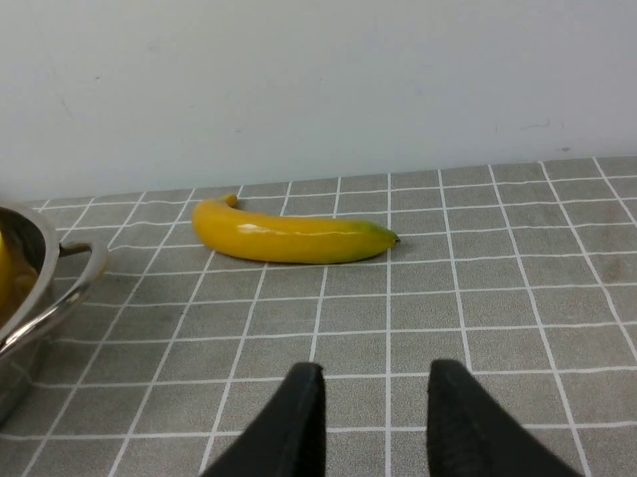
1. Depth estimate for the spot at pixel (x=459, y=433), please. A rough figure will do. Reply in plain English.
Looking through the camera, the spot at pixel (x=459, y=433) is about 9 centimeters away.
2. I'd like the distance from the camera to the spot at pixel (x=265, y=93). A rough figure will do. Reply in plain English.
The depth of the spot at pixel (x=265, y=93) is 54 centimeters.
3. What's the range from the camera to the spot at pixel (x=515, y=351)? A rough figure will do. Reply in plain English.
The distance from the camera to the spot at pixel (x=515, y=351) is 35 centimeters.
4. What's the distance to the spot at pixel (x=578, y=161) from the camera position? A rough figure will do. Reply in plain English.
The scene depth at the spot at pixel (x=578, y=161) is 54 centimeters.
